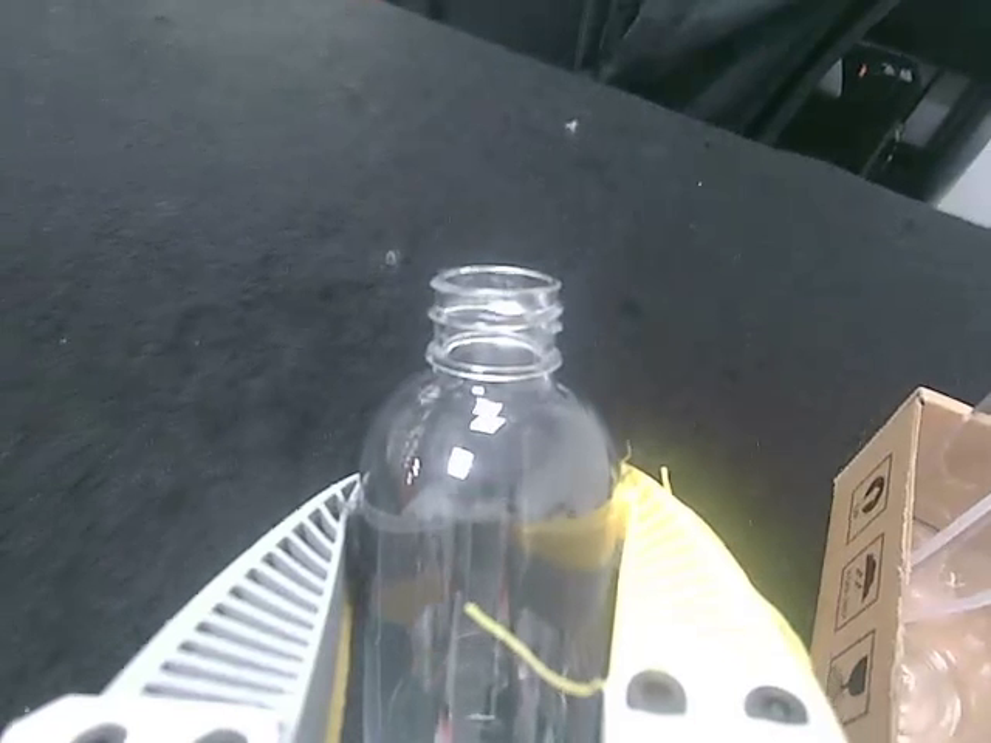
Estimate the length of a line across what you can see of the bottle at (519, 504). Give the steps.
Actual size ~ 3.9 cm
Edges: (355, 504), (609, 504)
Size in the image = 609 - 355 = 254 px
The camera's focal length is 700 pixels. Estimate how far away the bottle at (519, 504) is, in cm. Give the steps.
Depth = focal length * actual size / size in the image = 700 * 3.9 / 254 = 10.7 cm
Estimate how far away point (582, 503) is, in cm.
10.4
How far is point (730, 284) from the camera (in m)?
0.321
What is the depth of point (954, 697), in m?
0.209
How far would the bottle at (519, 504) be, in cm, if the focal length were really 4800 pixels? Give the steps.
Depth = focal length * actual size / size in the image = 4800 * 3.9 / 254 = 73.7 cm
